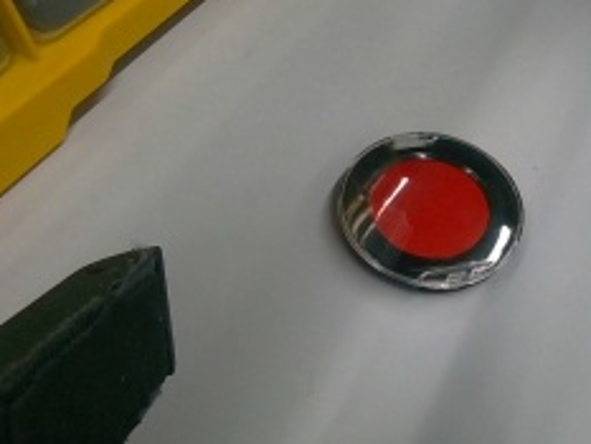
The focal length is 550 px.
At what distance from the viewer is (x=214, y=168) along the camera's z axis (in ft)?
0.68

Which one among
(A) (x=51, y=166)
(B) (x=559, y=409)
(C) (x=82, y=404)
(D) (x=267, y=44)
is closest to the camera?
(C) (x=82, y=404)

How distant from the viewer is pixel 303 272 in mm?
183

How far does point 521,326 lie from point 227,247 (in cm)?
10.0

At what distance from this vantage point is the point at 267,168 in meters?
0.21

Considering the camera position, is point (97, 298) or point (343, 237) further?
point (343, 237)

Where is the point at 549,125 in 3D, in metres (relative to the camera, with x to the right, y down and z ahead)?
(0.104, -0.040, 0.213)

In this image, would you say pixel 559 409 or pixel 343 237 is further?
pixel 343 237

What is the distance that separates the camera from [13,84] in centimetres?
19.4

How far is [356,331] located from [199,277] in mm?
53

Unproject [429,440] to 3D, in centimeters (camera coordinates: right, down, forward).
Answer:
(3.8, 6.2, 15.0)

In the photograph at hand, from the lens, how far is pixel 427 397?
0.16 m

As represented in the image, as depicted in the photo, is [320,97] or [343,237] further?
[320,97]

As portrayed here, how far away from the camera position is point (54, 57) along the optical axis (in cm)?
20.2

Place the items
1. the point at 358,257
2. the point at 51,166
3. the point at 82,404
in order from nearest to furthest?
the point at 82,404, the point at 358,257, the point at 51,166

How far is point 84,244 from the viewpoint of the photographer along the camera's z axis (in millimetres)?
192

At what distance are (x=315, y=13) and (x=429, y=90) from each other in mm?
69

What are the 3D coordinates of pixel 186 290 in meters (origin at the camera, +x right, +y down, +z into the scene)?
(-0.033, 0.022, 0.181)

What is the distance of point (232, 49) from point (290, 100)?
0.129 ft

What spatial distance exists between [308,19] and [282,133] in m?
0.07

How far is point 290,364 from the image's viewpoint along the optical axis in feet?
0.54

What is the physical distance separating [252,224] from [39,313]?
4.80 inches

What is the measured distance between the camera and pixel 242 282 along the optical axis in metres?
0.18
